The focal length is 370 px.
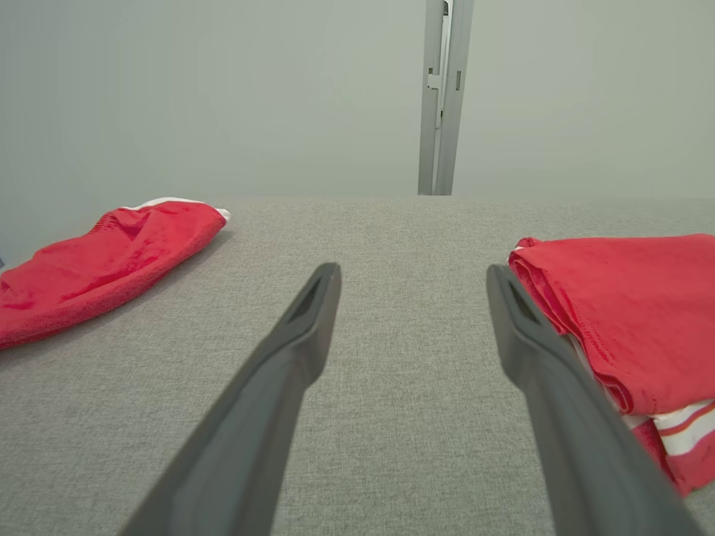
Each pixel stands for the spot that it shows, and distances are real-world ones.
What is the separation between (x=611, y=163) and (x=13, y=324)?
3.259ft

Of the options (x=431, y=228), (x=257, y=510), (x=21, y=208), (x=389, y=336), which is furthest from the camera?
(x=21, y=208)

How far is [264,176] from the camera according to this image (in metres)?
0.806

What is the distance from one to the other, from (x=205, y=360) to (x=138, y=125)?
0.690 metres

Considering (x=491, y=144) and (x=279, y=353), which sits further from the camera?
(x=491, y=144)

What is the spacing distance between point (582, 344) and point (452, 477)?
0.119 meters

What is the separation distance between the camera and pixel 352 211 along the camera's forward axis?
0.444m

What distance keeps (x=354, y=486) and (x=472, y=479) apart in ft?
0.202

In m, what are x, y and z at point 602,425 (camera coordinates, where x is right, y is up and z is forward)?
(0.042, -0.027, 0.058)

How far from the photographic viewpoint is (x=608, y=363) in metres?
0.208

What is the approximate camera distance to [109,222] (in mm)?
382

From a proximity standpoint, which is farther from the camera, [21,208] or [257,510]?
[21,208]

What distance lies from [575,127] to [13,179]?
1.204 meters

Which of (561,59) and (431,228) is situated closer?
(431,228)

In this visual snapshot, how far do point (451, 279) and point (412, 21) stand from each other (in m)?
0.570

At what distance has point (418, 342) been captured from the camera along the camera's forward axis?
0.255 m

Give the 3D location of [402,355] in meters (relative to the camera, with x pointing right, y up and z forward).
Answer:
(0.031, -0.059, 0.247)

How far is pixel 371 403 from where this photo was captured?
0.728 ft

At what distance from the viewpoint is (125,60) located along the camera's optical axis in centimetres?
68.7

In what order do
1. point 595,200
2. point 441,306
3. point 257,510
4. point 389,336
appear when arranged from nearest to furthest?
point 257,510 → point 389,336 → point 441,306 → point 595,200

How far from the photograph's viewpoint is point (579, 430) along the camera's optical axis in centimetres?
5.9

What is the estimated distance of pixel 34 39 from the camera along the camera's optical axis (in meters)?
0.668

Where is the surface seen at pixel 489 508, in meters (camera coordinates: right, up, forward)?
(0.066, -0.120, 0.175)
